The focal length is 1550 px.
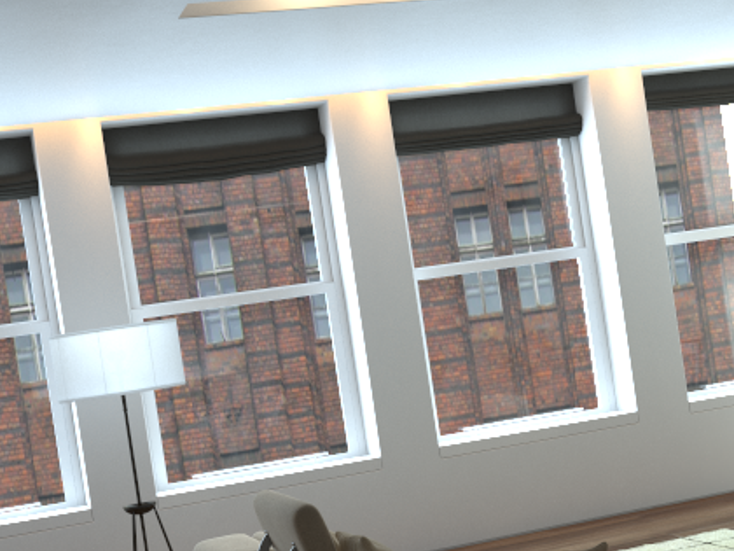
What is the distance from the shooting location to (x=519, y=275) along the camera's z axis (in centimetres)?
1069

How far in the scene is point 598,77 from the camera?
10578mm

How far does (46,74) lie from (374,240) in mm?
2863

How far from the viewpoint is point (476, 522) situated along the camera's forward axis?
10143mm

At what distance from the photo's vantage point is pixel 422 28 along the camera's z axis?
7990 millimetres

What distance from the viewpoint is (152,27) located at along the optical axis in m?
7.07

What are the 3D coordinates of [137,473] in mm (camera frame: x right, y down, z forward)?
(-1402, 1213, 9596)

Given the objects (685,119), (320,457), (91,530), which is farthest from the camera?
(685,119)

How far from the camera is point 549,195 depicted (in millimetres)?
10824

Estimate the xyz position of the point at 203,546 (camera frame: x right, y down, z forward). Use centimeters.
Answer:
(-71, 118, 681)

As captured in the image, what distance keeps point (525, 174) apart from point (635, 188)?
2.54 ft

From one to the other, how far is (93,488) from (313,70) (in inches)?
114

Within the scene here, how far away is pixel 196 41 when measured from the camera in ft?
24.7

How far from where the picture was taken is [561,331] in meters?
10.7

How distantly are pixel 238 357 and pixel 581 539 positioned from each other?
2.50 metres

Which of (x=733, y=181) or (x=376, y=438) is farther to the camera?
(x=733, y=181)

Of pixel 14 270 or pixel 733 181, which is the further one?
pixel 733 181

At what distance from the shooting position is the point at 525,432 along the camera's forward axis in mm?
10268

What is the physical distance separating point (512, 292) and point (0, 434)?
350cm

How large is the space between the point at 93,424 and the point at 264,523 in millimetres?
3634

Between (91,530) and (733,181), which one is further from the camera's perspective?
(733,181)

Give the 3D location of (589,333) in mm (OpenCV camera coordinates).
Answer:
(1566, 404, 10802)

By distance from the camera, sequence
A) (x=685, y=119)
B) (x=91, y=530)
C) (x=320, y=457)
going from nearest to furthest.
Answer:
(x=91, y=530)
(x=320, y=457)
(x=685, y=119)
